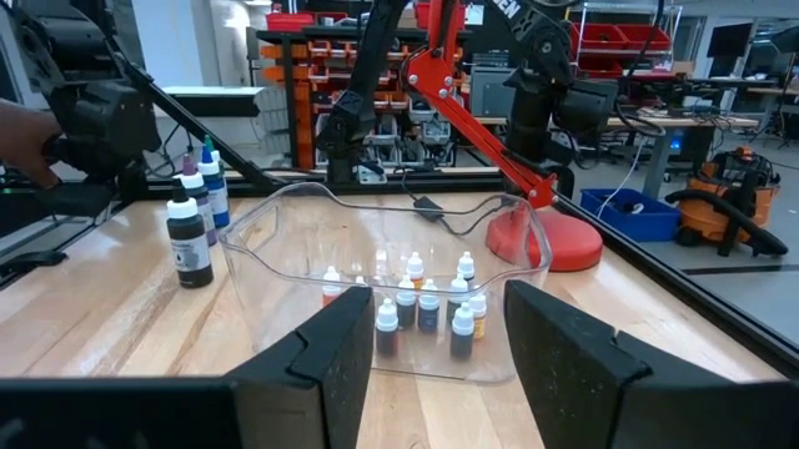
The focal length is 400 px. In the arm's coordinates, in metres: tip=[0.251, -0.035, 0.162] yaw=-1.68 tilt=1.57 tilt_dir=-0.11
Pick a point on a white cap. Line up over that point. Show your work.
White cap: at (387, 322)
Going straight down, the gripper lands: below the picture
Gap right in the picture ≈ -0.019 m
Gap up in the picture ≈ 0.161 m
Picture right, in the arm's axes = (cos(yaw), sin(yaw)) = (cos(-1.68), sin(-1.68)) = (-0.109, -0.994)
Picture up, in the arm's axes = (-sin(yaw), cos(yaw)) = (0.994, -0.109)
Move = gap right · picture right + gap up · picture up = -0.019 · (-0.109, -0.994) + 0.161 · (0.994, -0.109) = (0.162, 0.001) m
New position = tip + move = (0.251, -0.035) + (0.162, 0.001) = (0.413, -0.034) m
Distance to move = √(0.162² + 0.001²) = 0.162 m
Lined up already (within 0.02 m)? 0.162 ≥ 0.02, so no
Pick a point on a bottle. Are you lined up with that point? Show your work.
Bottle: at (184, 222)
Going straight down, the gripper lands: below the picture
Gap right in the picture ≈ -0.236 m
Gap up in the picture ≈ 0.296 m
Picture right, in the arm's axes = (cos(yaw), sin(yaw)) = (cos(-1.68), sin(-1.68)) = (-0.109, -0.994)
Picture up, in the arm's axes = (-sin(yaw), cos(yaw)) = (0.994, -0.109)
Move = gap right · picture right + gap up · picture up = -0.236 · (-0.109, -0.994) + 0.296 · (0.994, -0.109) = (0.320, 0.202) m
New position = tip + move = (0.251, -0.035) + (0.320, 0.202) = (0.571, 0.167) m
Distance to move = √(0.320² + 0.202²) = 0.378 m
Lined up (within 0.02 m)? 0.378 ≥ 0.02, so no
